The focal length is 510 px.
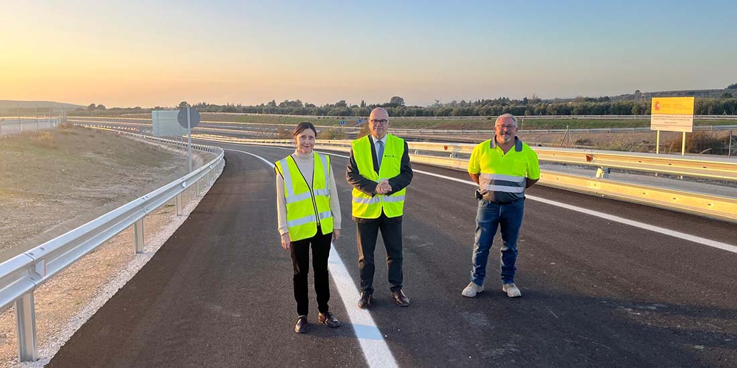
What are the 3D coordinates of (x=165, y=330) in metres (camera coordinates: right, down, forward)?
(-1.74, 1.27, 4.39)

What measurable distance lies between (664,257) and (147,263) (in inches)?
256

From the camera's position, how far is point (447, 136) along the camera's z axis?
5041 centimetres

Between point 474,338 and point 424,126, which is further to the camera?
point 424,126

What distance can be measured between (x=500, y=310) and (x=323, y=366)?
6.23 ft

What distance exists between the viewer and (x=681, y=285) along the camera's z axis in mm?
5191

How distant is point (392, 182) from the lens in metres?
4.88

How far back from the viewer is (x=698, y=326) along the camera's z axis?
4219 millimetres

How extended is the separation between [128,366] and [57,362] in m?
0.59

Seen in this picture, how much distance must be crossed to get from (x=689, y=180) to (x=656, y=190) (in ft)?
20.2

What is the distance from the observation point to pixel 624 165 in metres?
11.1

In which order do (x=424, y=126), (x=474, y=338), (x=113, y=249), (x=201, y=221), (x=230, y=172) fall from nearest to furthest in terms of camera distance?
(x=474, y=338), (x=113, y=249), (x=201, y=221), (x=230, y=172), (x=424, y=126)

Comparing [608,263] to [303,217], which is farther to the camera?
[608,263]

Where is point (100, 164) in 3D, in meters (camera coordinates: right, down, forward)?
(-12.61, -0.90, 23.95)

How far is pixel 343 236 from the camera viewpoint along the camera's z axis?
8.19 meters

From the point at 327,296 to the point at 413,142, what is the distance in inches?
768

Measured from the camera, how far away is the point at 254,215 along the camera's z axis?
10266 mm

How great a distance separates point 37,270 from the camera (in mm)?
4129

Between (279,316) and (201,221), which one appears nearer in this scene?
(279,316)

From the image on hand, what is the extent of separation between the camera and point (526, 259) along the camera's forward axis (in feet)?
21.0

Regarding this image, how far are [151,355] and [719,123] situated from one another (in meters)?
57.8

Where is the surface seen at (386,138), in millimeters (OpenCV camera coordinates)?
(180, -449, 4984)

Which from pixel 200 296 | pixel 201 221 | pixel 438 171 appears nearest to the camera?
pixel 200 296
